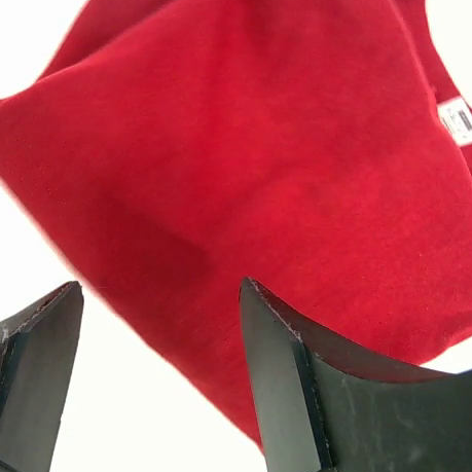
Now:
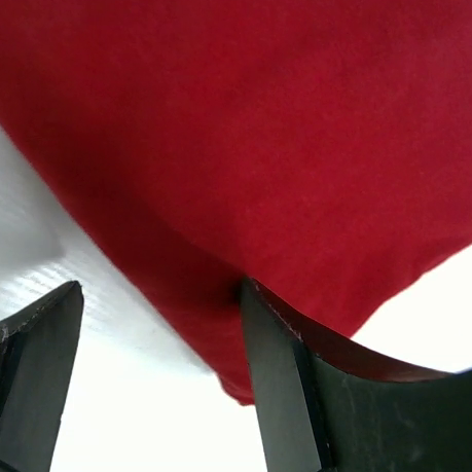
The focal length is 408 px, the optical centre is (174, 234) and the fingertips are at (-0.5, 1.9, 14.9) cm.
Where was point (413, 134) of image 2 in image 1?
[400, 224]
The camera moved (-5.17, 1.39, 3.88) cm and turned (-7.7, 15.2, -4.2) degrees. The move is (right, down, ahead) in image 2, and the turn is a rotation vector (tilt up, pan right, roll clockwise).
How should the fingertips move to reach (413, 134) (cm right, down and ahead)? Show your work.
Match in image 1: (400, 224)
Lens distortion: small
With the camera's turn undone = (400, 224) rotated by (7.7, -15.2, 4.2) degrees = (277, 184)
Shift in x = 277 − 413 = -136 px
Pixels from centre = 277 − 174 = 103 px
Depth = (focal length × move right − pixels from centre × move ahead) ÷ shift = (408 × (-5.17) − 103 × 3.88) ÷ (-136) = (-2109.36 − 399.64) ÷ (-136) = -2509 ÷ (-136) = 18.4 cm
Right of the camera ≈ 10.9 cm
Down from the camera ≈ -4.6 cm
Offset = (right, down, depth) − fingertips = (10.9, -4.6, 18.4) − (-0.5, 1.9, 14.9) = (11.4, -6.5, 3.5) cm
Would the fingertips close on that exact spot? no
